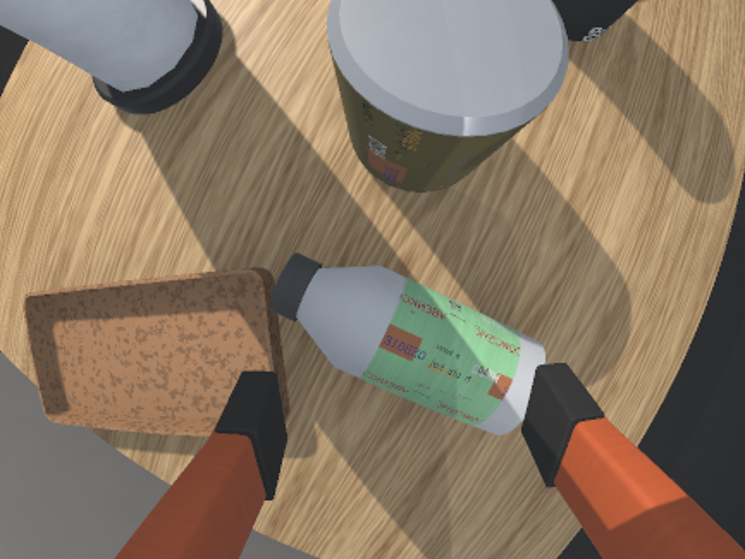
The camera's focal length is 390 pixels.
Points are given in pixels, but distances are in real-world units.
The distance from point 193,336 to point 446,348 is 143 millimeters.
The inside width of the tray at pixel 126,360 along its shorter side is 85 millimeters.
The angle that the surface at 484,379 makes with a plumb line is 86 deg.
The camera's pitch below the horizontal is 86 deg.
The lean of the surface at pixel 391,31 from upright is 90 deg.
